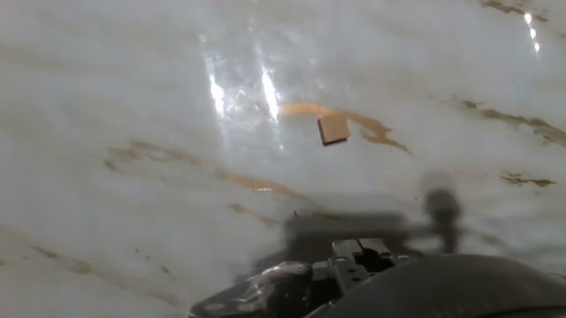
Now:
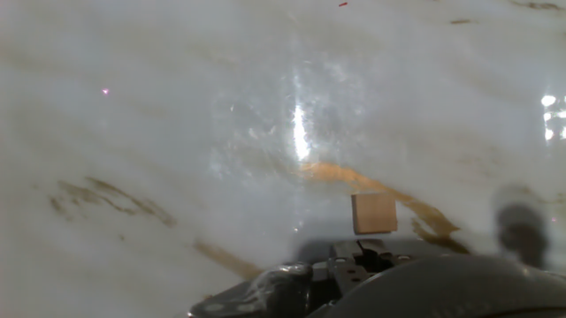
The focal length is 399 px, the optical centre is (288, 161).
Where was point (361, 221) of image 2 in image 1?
[325, 134]
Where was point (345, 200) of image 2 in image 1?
[313, 125]
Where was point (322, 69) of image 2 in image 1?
[281, 36]
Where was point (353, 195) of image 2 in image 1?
[318, 120]
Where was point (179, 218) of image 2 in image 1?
[201, 158]
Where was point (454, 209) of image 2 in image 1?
[386, 117]
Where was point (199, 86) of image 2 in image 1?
[196, 62]
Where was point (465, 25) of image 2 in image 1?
out of view
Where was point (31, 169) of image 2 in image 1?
[85, 143]
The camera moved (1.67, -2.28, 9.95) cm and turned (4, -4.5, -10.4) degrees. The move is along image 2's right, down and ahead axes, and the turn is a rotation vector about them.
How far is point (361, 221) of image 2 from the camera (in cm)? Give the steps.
Match in image 1: (325, 134)
Lens distortion: small
Corrected for the turn = (325, 134) rotated by (-4, 4.5, 10.4) degrees = (358, 172)
Parallax in y = 172 − 221 = -49 px
Pixels from centre = 172 − 161 = 11 px
Depth = (focal length × move down − pixels from centre × move ahead) ÷ parallax = (399 × (-2.28) − 11 × 9.95) ÷ (-49) = (-909.72 − 109.45) ÷ (-49) = -1019.17 ÷ (-49) = 20.8 cm
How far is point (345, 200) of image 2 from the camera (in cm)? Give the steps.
Match in image 1: (313, 125)
Lens distortion: small
Corrected for the turn = (313, 125) rotated by (-4, 4.5, 10.4) degrees = (348, 161)
Parallax in y = 161 − 200 = -39 px
Pixels from centre = 161 − 161 = 0 px
Depth = (focal length × move down − pixels from centre × move ahead) ÷ parallax = (399 × (-2.28) − 0 × 9.95) ÷ (-39) = (-909.72 − 0) ÷ (-39) = -909.72 ÷ (-39) = 23.3 cm
